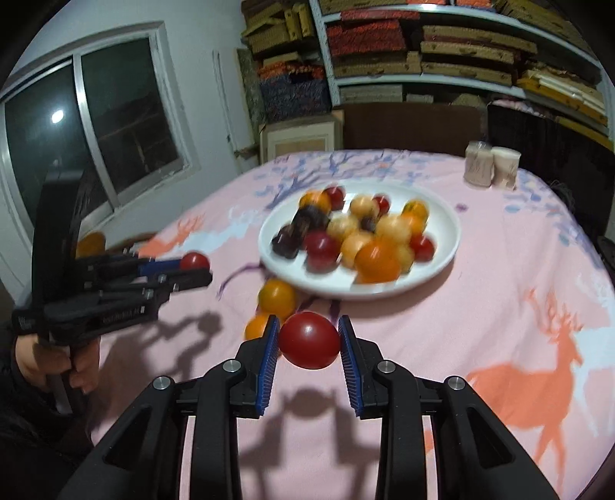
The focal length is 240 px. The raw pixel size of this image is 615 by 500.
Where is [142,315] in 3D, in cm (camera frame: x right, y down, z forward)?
(-10.2, 3.3, 11.6)

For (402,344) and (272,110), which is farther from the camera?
(272,110)

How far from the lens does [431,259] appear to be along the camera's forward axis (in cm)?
23.8

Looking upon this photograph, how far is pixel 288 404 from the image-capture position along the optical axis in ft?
0.524

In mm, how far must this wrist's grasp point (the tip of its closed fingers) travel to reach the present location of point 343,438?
89

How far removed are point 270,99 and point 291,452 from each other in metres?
1.929

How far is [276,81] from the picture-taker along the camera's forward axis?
1.349m

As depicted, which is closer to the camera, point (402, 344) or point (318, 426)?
point (318, 426)

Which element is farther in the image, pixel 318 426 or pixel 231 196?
pixel 231 196

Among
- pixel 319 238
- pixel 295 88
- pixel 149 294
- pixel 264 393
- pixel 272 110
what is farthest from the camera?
pixel 272 110

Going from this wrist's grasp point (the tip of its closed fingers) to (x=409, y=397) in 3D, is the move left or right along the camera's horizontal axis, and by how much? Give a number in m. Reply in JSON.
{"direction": "right", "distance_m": 0.029}

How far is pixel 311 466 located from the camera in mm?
116

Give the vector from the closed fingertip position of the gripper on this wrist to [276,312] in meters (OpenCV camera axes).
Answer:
(-0.032, 0.010, 0.088)

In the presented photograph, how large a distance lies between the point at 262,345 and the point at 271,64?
6.329 ft

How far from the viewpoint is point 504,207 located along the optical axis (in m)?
0.315

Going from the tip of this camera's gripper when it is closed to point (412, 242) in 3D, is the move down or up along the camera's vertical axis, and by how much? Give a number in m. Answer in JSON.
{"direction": "up", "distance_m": 0.058}

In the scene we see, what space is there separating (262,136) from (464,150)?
1.341 meters

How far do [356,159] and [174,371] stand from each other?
62.8 centimetres

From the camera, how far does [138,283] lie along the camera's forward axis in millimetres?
130

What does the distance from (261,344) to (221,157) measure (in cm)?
162.8

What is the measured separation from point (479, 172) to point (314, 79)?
1.427 meters

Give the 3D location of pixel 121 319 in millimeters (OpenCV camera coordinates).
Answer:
(-111, 34, 105)

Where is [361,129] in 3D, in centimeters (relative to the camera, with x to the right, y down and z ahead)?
(31.3, -79.4, 123.8)

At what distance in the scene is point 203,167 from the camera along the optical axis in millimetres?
1335

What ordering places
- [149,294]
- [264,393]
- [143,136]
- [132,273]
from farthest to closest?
1. [143,136]
2. [132,273]
3. [149,294]
4. [264,393]

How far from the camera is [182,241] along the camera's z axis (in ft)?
1.316

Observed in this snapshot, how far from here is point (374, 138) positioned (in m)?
1.228
